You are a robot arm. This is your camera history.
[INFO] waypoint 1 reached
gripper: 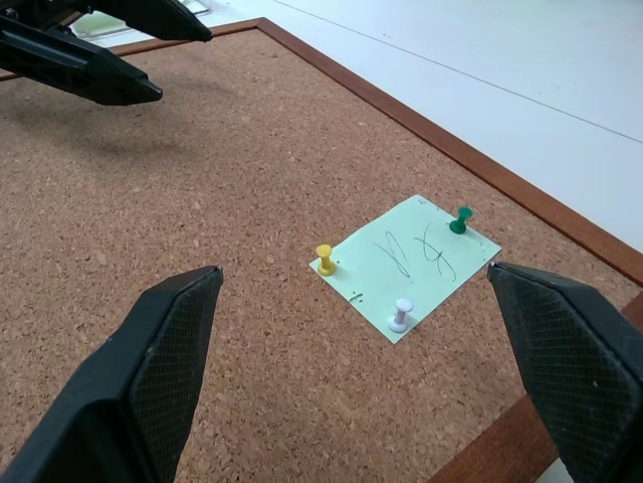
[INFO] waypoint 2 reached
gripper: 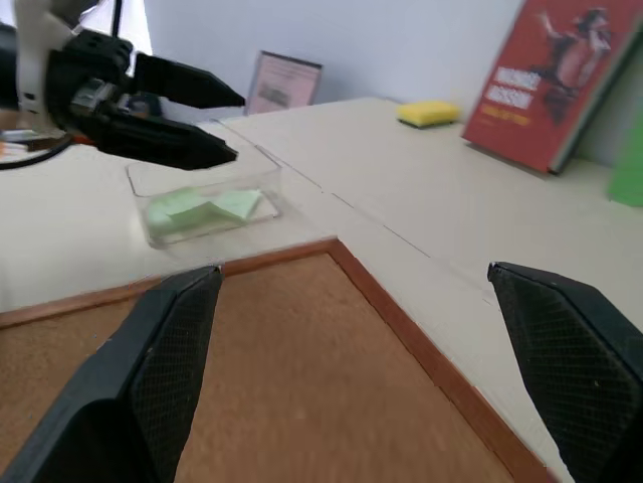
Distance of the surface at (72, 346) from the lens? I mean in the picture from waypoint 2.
Maybe 24.8cm.
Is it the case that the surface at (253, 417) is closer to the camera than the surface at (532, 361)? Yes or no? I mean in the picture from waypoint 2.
no
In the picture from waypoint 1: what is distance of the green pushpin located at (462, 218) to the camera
I'd estimate 18.1cm.
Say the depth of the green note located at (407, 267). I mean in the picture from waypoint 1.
17.1cm or so.
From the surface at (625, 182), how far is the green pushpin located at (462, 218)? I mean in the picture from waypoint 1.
Roughly 12.9cm in a straight line.
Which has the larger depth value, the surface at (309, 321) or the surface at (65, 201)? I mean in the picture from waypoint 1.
The surface at (65, 201).
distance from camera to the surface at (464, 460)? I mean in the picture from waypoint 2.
18.8cm from the camera.
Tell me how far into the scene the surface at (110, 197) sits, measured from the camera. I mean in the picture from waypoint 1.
It's roughly 19.8cm from the lens.
